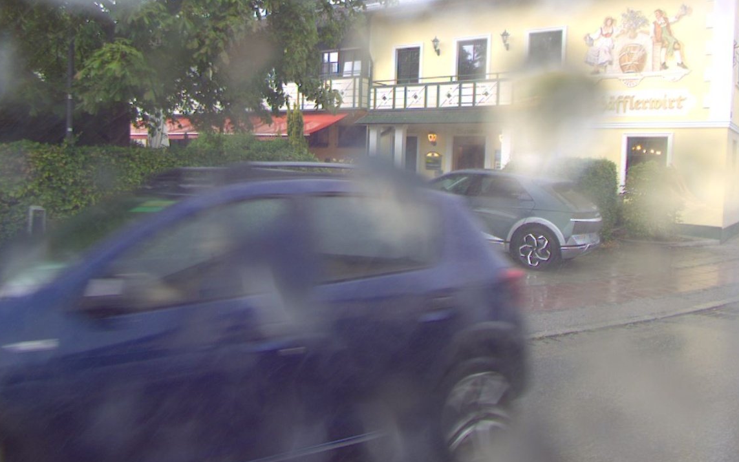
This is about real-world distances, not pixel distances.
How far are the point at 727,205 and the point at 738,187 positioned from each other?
2.61 meters

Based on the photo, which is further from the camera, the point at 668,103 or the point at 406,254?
the point at 668,103

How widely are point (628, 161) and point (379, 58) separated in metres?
9.39

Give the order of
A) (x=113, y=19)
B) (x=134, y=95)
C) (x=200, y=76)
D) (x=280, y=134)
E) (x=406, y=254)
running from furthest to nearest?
(x=280, y=134), (x=200, y=76), (x=134, y=95), (x=113, y=19), (x=406, y=254)

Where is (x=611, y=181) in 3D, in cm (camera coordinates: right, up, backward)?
(652, 131, -1802)

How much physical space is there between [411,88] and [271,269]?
16.0 meters

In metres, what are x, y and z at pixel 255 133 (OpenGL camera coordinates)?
(-3.90, 3.20, -21.31)

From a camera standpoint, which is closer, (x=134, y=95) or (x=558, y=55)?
(x=134, y=95)

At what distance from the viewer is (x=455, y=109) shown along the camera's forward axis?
18807mm

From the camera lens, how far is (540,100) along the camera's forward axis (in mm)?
17582

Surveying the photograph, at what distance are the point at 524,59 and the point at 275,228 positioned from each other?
17670 millimetres

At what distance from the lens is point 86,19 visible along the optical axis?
7410 millimetres

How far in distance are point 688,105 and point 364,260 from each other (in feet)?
52.8

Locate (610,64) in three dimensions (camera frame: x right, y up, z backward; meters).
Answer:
(6.52, 4.39, -17.87)

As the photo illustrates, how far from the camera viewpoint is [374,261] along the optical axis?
3.34m

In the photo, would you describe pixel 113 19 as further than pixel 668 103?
No

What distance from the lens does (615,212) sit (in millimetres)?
16265

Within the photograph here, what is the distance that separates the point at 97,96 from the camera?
746 centimetres

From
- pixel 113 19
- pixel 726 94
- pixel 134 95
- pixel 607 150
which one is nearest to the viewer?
pixel 113 19

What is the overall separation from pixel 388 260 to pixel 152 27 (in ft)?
17.7

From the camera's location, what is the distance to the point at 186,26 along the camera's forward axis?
7.20 metres

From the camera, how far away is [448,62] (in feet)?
66.9

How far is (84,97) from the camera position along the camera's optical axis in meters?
7.41
